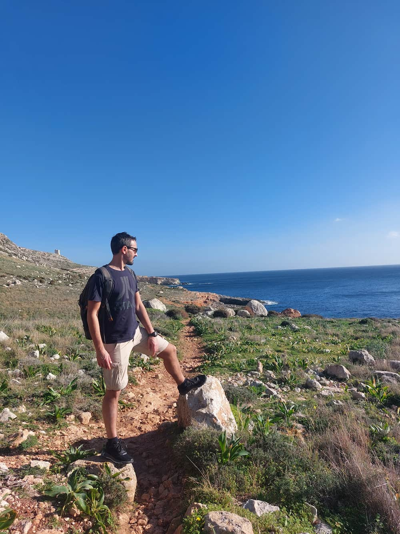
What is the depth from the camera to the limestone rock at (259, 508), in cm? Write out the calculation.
Edge pixels: (247, 500), (279, 511)
Real size parallel to the image plane ≈ 29.4 cm
Apparent size = √((279 - 247)² + (511 - 500)²) = 34 px
Focal length ≈ 280 px
Distance from the camera = focal length × real size / apparent size = 280 × 29.4 / 34 = 242.1 cm
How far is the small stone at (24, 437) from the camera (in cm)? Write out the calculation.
Edge pixels: (12, 446), (34, 432)
Real size parallel to the image plane ≈ 32.1 cm
Apparent size = √((34 - 12)² + (446 - 432)²) = 26 px
Distance from the camera = focal length × real size / apparent size = 280 × 32.1 / 26 = 345.7 cm
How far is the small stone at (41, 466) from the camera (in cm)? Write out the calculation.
Edge pixels: (29, 463), (50, 466)
Real size parallel to the image plane ≈ 21.9 cm
Apparent size = √((50 - 29)² + (466 - 463)²) = 21 px
Distance from the camera = focal length × real size / apparent size = 280 × 21.9 / 21 = 292.0 cm
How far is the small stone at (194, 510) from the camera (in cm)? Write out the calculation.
Edge pixels: (184, 516), (206, 505)
Real size parallel to the image plane ≈ 21.4 cm
Apparent size = √((206 - 184)² + (516 - 505)²) = 25 px
Distance from the camera = focal length × real size / apparent size = 280 × 21.4 / 25 = 239.7 cm
